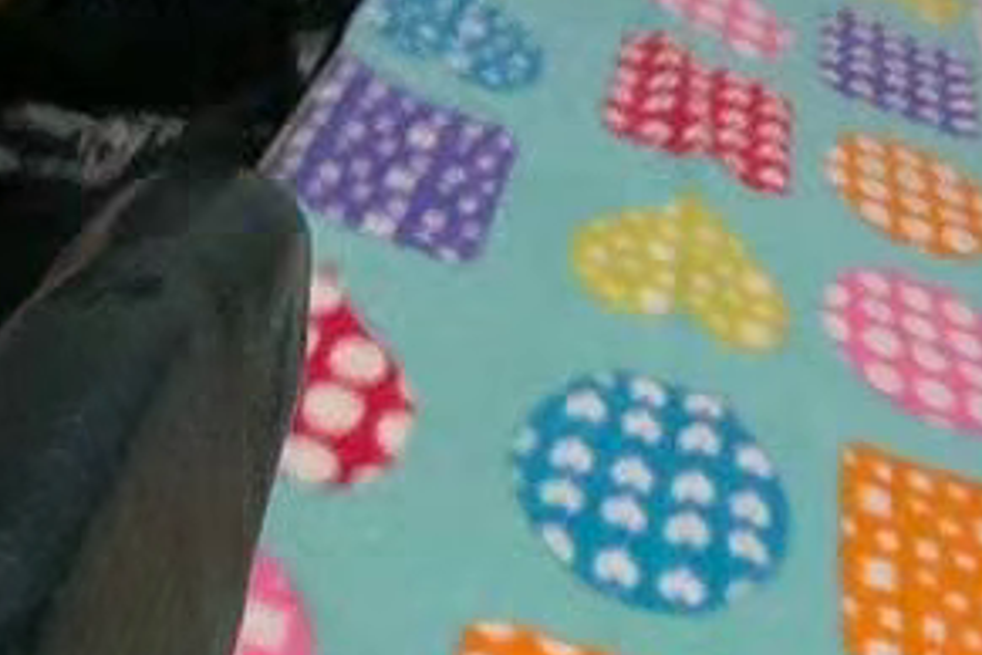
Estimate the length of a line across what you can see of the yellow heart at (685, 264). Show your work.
Actual span ≈ 12.1 cm
Edges: (577, 230), (780, 294)
Span in pixels = sqrt((780 - 577)^2 + (294 - 230)^2) = 213 px
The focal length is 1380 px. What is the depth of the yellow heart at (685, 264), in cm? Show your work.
Depth = focal length * actual span / span in pixels = 1380 * 12.1 / 213 = 78.4 cm
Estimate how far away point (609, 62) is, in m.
0.93
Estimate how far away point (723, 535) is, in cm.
62.0
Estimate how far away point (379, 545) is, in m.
0.55
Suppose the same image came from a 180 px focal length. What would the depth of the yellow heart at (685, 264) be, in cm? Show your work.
Depth = focal length * actual span / span in pixels = 180 * 12.1 / 213 = 10.2 cm
